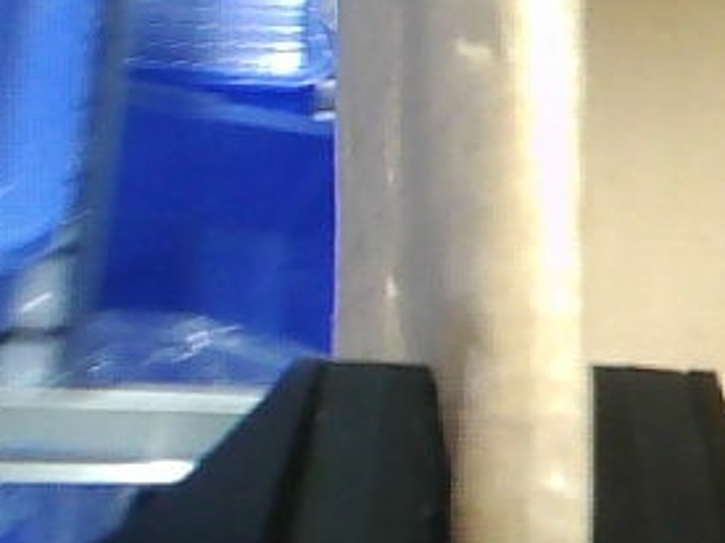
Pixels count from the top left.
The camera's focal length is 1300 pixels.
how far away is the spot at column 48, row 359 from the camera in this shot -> Its depth is about 49.5 centimetres.
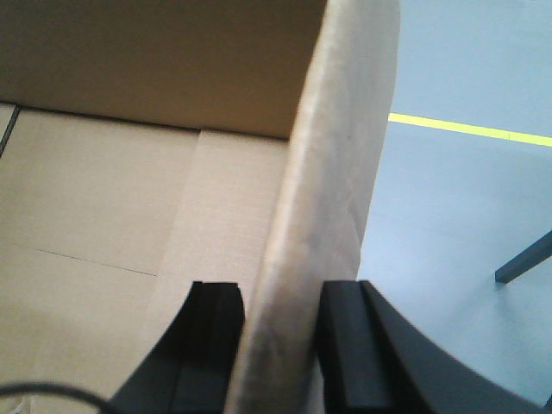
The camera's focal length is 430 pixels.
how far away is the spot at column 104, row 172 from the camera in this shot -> Its depth is about 37.1 centimetres.
